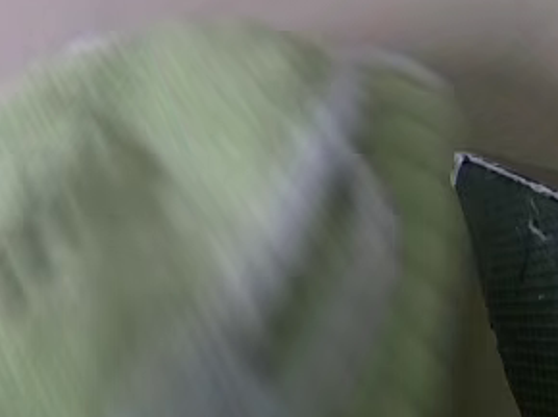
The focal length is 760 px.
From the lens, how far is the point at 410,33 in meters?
0.23

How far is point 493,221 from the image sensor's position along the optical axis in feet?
0.32

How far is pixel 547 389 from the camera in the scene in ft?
0.29

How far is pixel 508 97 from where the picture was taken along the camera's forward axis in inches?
7.65
